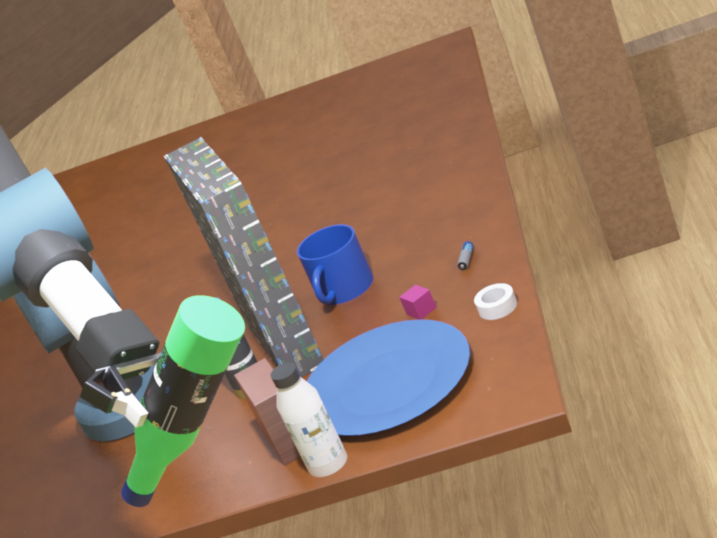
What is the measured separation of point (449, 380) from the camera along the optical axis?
62.78 inches

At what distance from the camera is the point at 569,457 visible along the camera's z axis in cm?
254.2

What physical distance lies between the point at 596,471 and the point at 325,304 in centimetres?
84.1

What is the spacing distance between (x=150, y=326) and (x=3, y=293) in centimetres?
64.9

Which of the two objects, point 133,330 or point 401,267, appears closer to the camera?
point 133,330

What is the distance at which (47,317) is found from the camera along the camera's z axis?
1.681 meters

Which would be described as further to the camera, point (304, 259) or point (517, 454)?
point (517, 454)

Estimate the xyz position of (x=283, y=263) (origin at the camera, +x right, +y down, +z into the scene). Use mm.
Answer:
(-111, -8, 2012)

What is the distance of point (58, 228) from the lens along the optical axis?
1350mm

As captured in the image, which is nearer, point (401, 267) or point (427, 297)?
point (427, 297)

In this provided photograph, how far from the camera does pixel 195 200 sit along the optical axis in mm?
1655

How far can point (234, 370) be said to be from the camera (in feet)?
5.639

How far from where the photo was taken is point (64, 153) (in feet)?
16.054

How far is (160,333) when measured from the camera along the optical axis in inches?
77.57

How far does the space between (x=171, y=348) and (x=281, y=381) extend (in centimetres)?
30.6

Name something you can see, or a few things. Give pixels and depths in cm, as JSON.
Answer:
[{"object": "bottle", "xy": [307, 422], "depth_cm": 151.0}, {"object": "box", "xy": [267, 408], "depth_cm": 155.6}]

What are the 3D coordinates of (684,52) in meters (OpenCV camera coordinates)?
(0.778, -0.516, 3.268)

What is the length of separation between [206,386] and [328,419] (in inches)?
13.33
